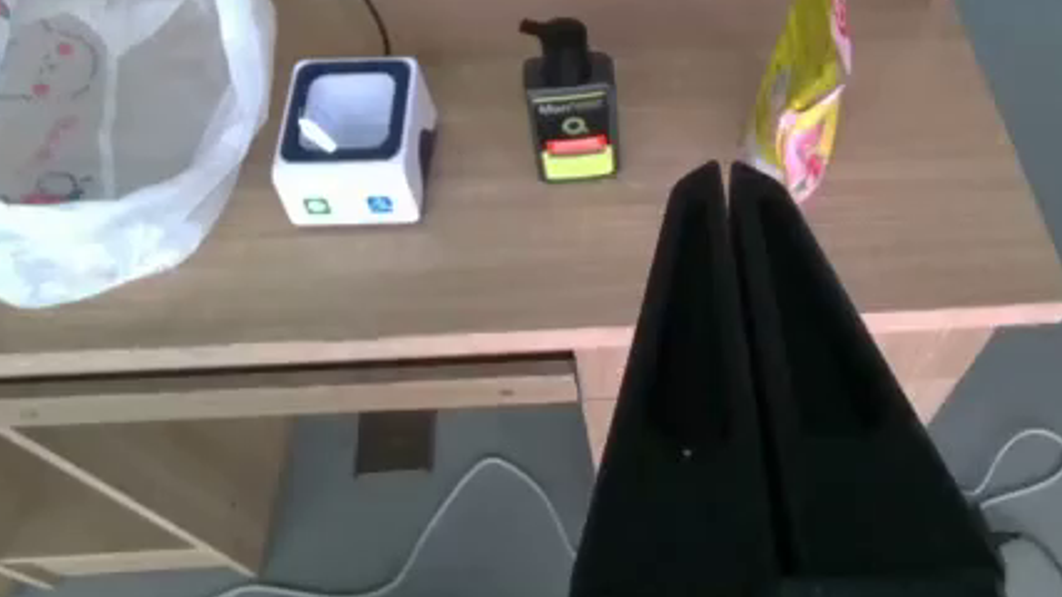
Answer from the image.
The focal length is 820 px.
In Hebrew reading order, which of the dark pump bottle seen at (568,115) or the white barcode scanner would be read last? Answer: the white barcode scanner
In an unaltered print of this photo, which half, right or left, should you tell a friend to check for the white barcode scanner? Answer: left
